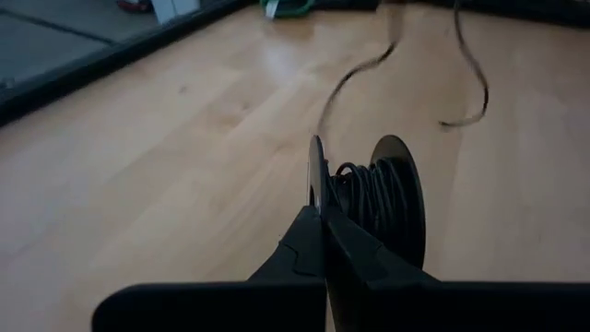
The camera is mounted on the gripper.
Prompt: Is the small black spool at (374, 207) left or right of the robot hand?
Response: right

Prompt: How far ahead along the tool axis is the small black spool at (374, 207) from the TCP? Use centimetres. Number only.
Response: 1.8

